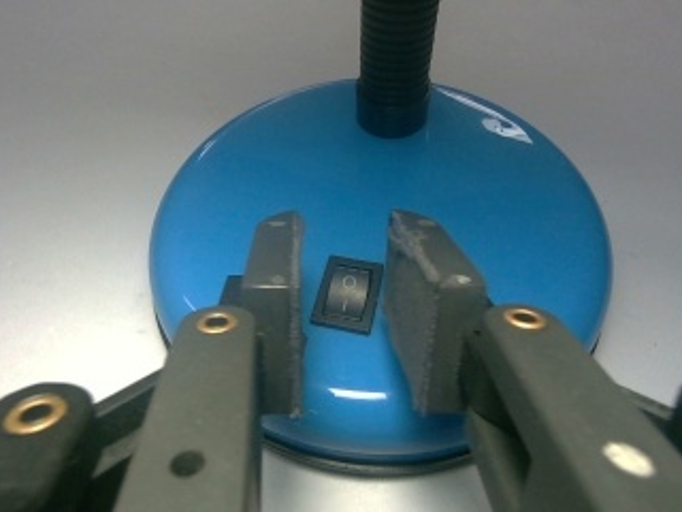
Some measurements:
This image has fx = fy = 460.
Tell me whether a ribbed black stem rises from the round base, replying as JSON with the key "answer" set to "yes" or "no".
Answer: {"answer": "yes"}
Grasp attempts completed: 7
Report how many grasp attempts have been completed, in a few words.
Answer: 7 grasp attempts
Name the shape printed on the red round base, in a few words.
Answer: The round base is blue, not red.
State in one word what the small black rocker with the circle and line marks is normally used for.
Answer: Switching
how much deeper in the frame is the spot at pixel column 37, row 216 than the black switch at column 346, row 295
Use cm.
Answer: ~4.7 cm
